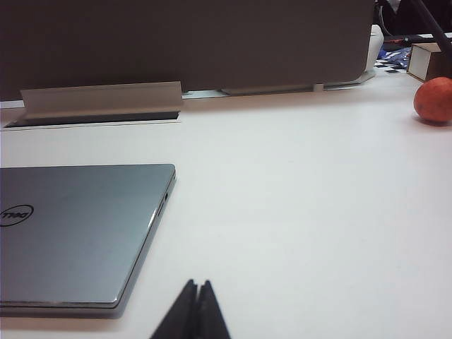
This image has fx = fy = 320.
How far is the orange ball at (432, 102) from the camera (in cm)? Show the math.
True size ≈ 7.1 cm
Endpoints: (432, 79), (432, 121)
Apparent size = 121 − 79 = 42 px
Depth = focal length × true size / apparent size = 320 × 7.1 / 42 = 54.1 cm
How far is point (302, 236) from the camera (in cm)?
33.4
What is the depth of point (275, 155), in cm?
49.8
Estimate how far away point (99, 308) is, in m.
0.258
